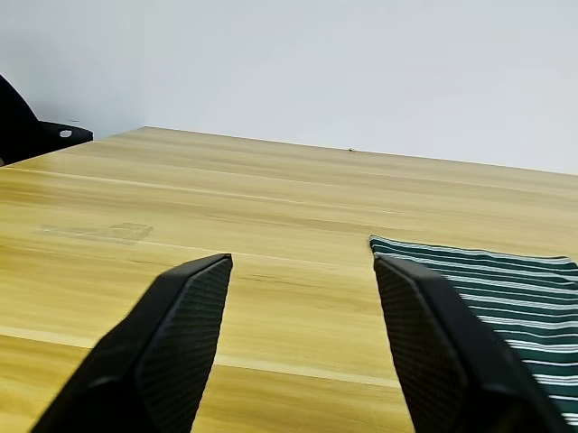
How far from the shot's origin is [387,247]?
38.1cm

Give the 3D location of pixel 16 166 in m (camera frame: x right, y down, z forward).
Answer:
(-0.498, -0.123, 0.488)

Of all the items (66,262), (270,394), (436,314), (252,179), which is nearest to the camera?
(436,314)

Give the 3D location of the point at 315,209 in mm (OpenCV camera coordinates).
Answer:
(41, -43, 478)

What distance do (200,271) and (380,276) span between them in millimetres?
59

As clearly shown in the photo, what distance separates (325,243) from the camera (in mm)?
388

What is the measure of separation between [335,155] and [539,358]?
63.9 cm

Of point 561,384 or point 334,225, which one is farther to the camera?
point 334,225

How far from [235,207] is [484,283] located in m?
0.361

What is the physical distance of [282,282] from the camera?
0.309 meters

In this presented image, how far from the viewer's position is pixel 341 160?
0.747 metres

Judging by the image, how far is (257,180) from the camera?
55.9 centimetres

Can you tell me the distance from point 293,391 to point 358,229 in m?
0.281

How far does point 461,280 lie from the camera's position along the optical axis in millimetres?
327

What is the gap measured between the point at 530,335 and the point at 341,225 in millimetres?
257

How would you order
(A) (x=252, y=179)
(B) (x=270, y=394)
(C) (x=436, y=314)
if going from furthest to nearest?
1. (A) (x=252, y=179)
2. (B) (x=270, y=394)
3. (C) (x=436, y=314)

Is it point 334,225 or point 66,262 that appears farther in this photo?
point 334,225

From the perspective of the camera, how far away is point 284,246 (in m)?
0.371

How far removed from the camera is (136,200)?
42.9 centimetres

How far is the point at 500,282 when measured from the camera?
328 mm

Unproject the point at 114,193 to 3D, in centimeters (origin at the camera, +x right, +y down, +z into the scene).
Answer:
(-28.7, -6.6, 44.1)

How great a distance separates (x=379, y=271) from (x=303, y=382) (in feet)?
0.503
